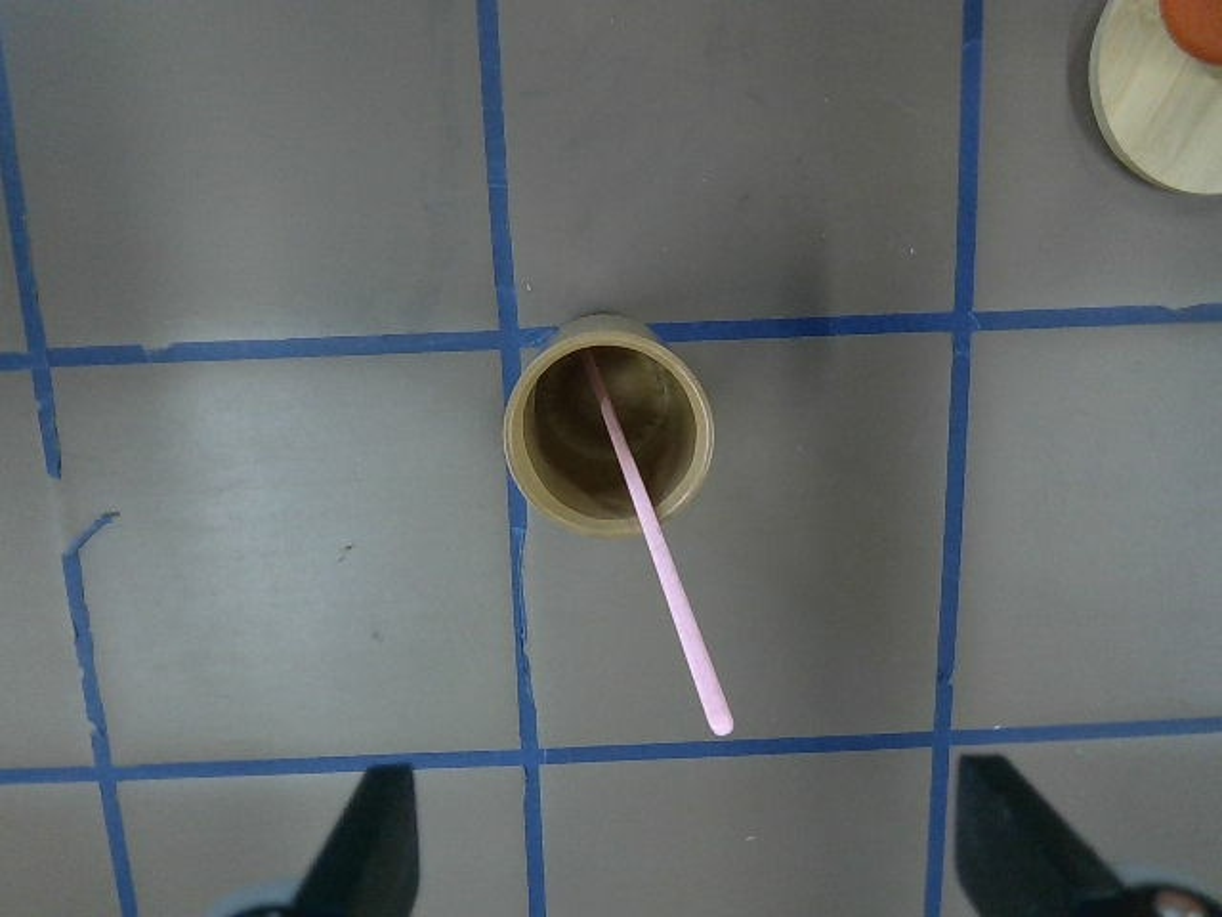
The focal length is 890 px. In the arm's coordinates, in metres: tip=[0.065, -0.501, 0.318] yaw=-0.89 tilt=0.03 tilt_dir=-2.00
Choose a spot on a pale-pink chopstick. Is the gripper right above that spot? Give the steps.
Pale-pink chopstick: pixel (701, 669)
Going straight down, the gripper lands at: (637, 530)
Offset right in the image ≈ 0.015 m
Offset up in the image ≈ -0.023 m
Image right, in the arm's axes = (cos(yaw), sin(yaw)) = (cos(-0.89), sin(-0.89)) = (0.629, -0.777)
Image up, in the arm's axes = (-sin(yaw), cos(yaw)) = (0.777, 0.629)
Move = offset right · image right + offset up · image up = 0.015 · (0.629, -0.777) + (-0.023) · (0.777, 0.629) = (-0.008, -0.026) m
Target = tip + move = (0.065, -0.501) + (-0.008, -0.026) = (0.057, -0.527) m
Length of the move = √((-0.008)² + (-0.026)²) = 0.027 m
Lined up (within 0.02 m)? 0.027 ≥ 0.02, so no
